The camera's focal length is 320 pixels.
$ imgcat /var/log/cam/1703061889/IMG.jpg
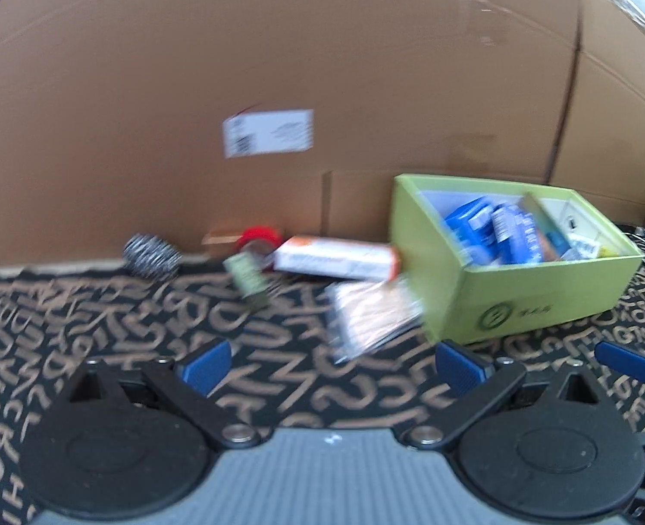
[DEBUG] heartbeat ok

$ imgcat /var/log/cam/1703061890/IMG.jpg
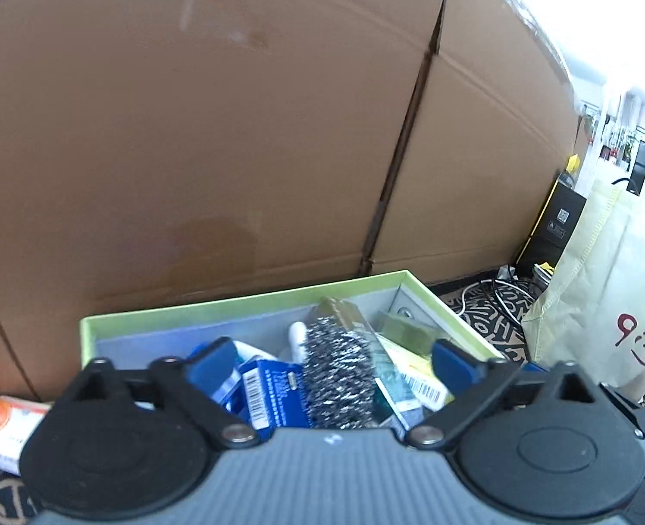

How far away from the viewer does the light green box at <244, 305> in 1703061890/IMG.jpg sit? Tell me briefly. Roughly 226 mm.
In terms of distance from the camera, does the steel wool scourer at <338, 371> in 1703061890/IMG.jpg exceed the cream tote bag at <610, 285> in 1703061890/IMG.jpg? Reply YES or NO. NO.
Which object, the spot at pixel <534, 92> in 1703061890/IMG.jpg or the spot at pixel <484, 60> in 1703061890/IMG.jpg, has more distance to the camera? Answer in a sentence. The spot at pixel <534, 92> in 1703061890/IMG.jpg sits farther back.
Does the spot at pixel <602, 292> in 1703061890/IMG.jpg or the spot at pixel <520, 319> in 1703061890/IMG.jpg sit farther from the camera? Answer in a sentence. The farther one is the spot at pixel <520, 319> in 1703061890/IMG.jpg.
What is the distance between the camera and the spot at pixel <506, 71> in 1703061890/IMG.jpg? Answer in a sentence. The camera is 304 mm from the spot at pixel <506, 71> in 1703061890/IMG.jpg.
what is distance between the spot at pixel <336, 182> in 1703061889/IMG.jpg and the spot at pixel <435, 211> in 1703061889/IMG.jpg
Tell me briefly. Roughly 119 mm.
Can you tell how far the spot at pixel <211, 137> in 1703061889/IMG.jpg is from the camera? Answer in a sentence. That's 285 mm.
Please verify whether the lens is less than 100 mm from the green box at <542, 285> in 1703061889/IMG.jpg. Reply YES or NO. NO.
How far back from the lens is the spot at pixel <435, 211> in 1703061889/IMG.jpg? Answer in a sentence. Its depth is about 353 mm.
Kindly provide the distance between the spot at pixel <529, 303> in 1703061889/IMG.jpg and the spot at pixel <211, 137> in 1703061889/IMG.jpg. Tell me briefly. Roughly 333 mm in a straight line.
